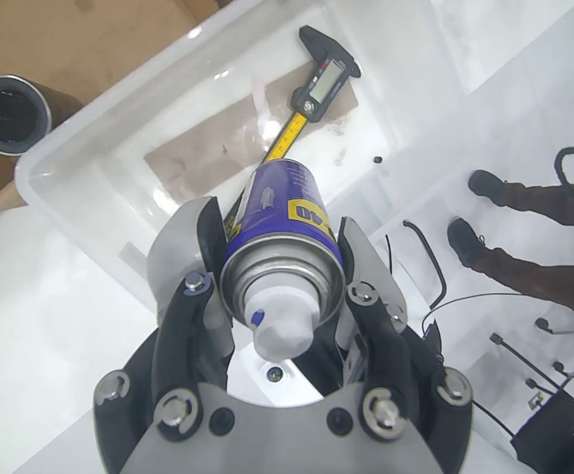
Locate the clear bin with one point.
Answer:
[408,27]

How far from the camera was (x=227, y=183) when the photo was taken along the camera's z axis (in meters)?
0.280

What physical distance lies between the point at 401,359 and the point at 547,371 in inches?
100.33

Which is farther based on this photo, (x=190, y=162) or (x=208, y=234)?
(x=190, y=162)

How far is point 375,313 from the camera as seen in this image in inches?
3.46

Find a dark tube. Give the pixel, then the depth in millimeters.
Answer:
[10, 115], 169 millimeters

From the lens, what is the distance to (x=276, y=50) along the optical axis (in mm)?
253

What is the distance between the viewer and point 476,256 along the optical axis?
1.215m

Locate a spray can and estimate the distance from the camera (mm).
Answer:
[276,204], 112 mm

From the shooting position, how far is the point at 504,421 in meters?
1.825

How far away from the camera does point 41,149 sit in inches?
6.04

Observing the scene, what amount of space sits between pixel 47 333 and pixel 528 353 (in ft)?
7.489

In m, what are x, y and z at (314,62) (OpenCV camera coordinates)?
(0.028, -0.172, 0.266)

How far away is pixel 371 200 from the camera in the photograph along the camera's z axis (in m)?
0.304

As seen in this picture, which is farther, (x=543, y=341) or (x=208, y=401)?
(x=543, y=341)

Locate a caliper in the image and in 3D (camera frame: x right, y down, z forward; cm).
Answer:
(321,74), at (3.3, -15.3, 25.5)

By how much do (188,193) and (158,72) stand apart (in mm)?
129

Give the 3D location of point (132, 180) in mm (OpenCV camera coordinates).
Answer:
(-146, -53, 256)

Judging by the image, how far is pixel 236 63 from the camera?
0.809 feet

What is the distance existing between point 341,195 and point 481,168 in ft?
4.048

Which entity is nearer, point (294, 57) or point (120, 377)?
point (120, 377)
